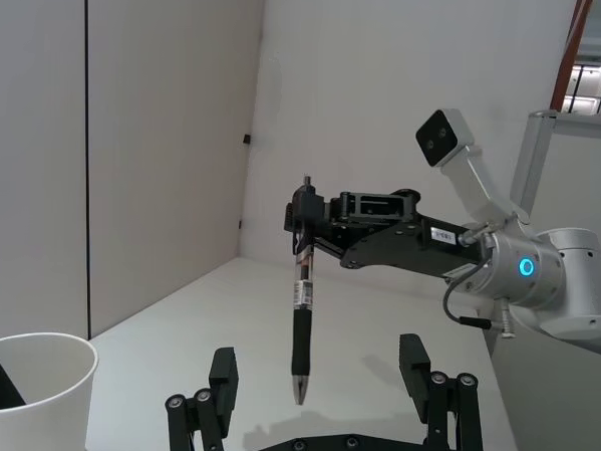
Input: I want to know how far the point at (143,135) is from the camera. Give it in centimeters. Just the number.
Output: 50.6
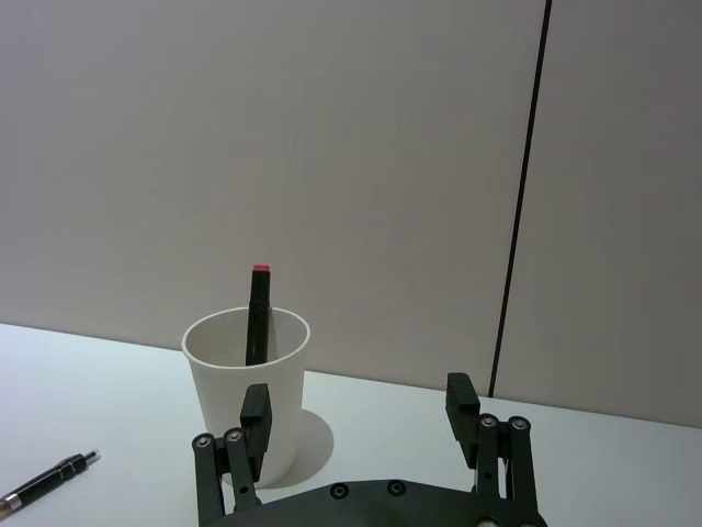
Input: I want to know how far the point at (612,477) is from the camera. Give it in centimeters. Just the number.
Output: 31.8
